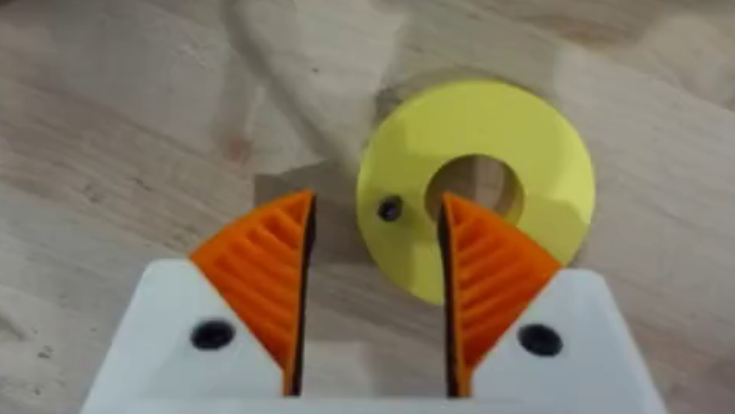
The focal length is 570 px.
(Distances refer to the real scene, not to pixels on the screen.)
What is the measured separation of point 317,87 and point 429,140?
4.8cm

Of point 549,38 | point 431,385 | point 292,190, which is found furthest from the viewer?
point 431,385

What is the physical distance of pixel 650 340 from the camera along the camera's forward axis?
249 mm

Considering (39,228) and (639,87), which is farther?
(39,228)

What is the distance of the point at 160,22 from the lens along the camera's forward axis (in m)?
0.212

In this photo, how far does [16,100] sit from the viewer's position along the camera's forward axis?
22.2cm

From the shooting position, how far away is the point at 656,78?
0.704 ft

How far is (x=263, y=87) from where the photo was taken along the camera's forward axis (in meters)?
0.219

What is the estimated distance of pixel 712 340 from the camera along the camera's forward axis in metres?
0.248

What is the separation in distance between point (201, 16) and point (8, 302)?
0.153 meters

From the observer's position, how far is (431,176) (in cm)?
21.3

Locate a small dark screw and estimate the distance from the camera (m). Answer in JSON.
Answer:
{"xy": [390, 209], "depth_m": 0.216}

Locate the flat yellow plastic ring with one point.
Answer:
(553, 171)

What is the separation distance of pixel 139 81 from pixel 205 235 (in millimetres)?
67

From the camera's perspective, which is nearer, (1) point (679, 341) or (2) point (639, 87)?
(2) point (639, 87)

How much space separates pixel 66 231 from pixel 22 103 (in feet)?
0.180

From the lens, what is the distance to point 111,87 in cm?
22.0

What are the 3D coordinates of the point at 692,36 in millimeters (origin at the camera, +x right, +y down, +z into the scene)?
(121, -63, 210)

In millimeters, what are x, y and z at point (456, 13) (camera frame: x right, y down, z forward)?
(33, -72, 208)
